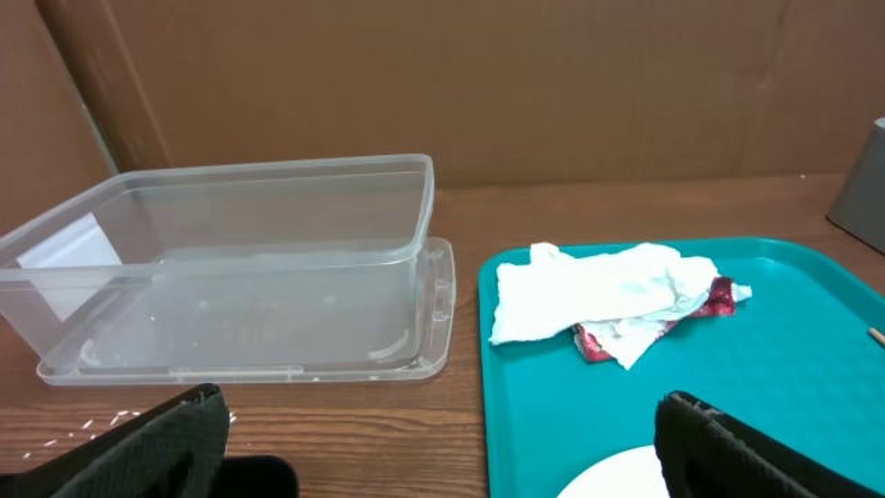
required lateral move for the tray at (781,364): right
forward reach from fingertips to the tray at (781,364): 16.8 cm
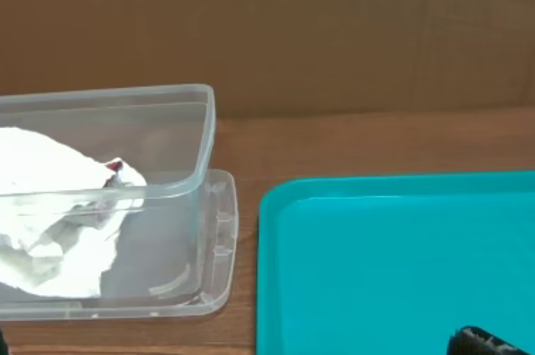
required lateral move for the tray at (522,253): right
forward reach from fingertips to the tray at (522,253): 21.8 cm
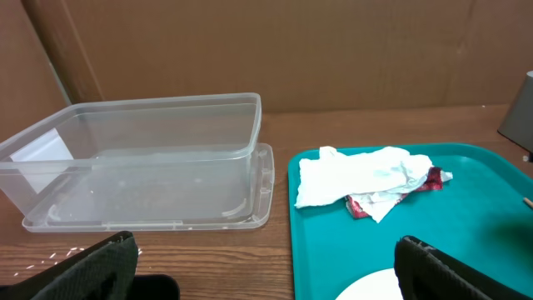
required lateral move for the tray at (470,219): right
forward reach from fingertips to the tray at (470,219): 16.8 cm
